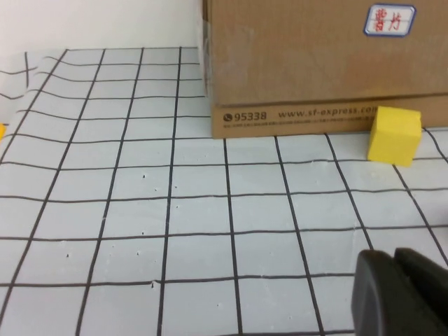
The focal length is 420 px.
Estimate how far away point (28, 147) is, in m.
0.392
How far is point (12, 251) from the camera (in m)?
0.300
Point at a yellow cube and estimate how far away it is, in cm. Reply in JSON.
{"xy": [395, 136], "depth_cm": 35.0}
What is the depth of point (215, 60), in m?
0.339
